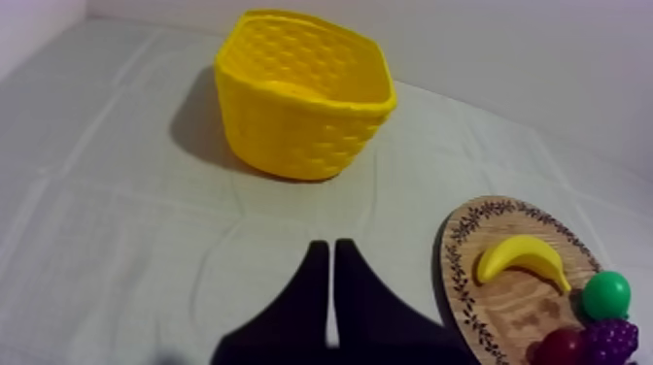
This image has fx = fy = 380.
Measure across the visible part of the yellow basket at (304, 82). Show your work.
Physical size ≈ 16.9 cm
Opposite edges: (215, 65), (376, 127)
Apparent size = √((376 - 215)² + (127 - 65)²) = 173 px
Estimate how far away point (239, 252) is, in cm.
32.7
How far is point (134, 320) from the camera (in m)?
0.248
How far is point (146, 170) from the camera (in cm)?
36.4
